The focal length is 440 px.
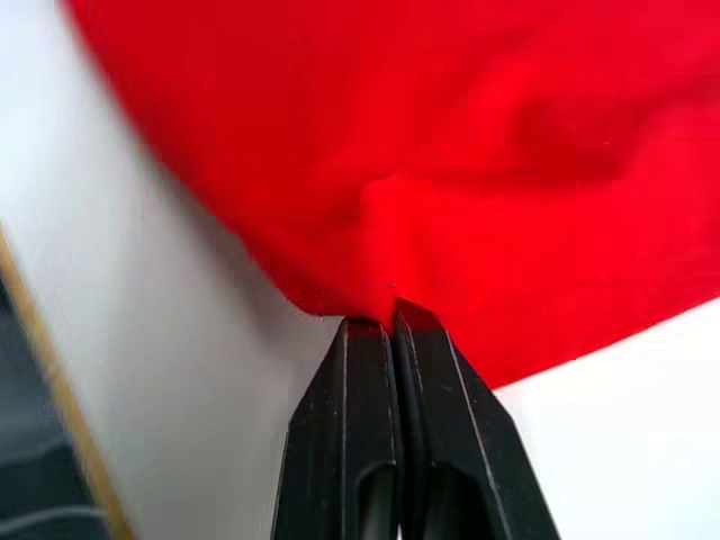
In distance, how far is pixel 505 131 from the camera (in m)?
0.14

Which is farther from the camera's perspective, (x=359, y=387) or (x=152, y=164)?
(x=152, y=164)

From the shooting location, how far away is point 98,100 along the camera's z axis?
131 millimetres

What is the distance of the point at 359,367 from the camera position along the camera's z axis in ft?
0.22

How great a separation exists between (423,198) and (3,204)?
0.375ft

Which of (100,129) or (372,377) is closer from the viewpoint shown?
(372,377)

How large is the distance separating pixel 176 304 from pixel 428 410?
81 mm

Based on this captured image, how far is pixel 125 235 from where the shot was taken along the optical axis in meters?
0.12

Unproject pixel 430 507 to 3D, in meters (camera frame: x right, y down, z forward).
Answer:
(0.009, 0.033, 0.059)

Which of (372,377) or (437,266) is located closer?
(372,377)

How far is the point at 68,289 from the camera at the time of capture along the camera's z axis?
11.5cm

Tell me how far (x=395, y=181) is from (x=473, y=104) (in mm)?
40

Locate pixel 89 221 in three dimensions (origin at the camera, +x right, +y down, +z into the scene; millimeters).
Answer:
(-75, -12, 121)

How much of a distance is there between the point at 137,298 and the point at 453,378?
0.09m

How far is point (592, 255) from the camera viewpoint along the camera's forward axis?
12.9 centimetres

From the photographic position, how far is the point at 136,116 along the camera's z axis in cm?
12.2

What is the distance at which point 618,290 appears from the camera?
12.8 cm

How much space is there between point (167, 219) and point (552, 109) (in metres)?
0.13

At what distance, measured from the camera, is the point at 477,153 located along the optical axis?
13.3 centimetres

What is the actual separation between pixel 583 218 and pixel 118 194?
13.6 centimetres

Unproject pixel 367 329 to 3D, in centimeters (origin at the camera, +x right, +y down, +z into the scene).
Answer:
(0.1, 1.1, 7.6)
